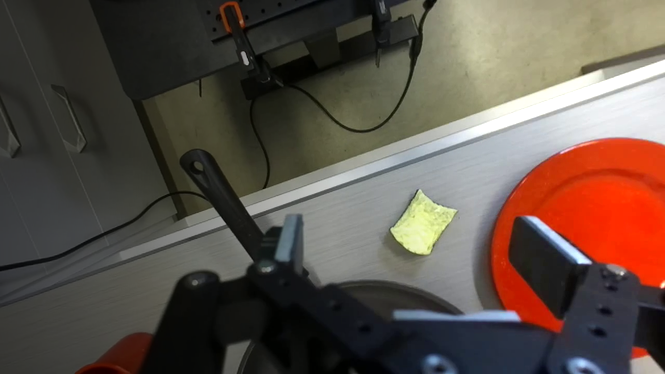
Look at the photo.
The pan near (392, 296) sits 463 millimetres from the camera.
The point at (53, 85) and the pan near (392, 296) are 997 millimetres apart.
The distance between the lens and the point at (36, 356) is 516 millimetres.
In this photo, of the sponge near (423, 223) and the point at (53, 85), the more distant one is the point at (53, 85).
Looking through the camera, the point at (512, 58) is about 1354 millimetres away.
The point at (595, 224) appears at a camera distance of 432 millimetres.
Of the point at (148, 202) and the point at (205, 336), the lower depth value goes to the point at (205, 336).
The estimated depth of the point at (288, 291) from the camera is 102 millimetres.
